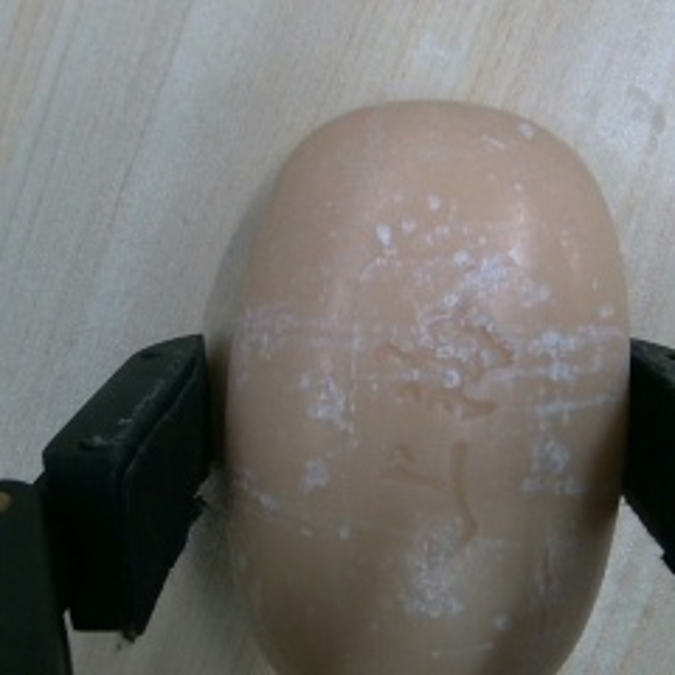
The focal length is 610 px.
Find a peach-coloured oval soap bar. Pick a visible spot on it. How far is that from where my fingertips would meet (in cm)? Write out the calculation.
Where the fingertips would meet: at (403, 378), depth ≈ 11.4 cm
Peach-coloured oval soap bar: at (428, 386), depth ≈ 7.1 cm
Ahead = object depth - fingertip depth = 7.1 - 11.4 = -4.3 cm
Right of the fingertips ≈ -0.1 cm
Down from the fingertips ≈ -0.2 cm
Straight-line distance = √(ahead² + right² + down²) = √((-4.3)² + (-0.1)² + (-0.2)²) = 4.3 cm
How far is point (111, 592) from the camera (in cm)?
6.6
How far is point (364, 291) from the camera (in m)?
0.072
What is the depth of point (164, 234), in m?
0.106
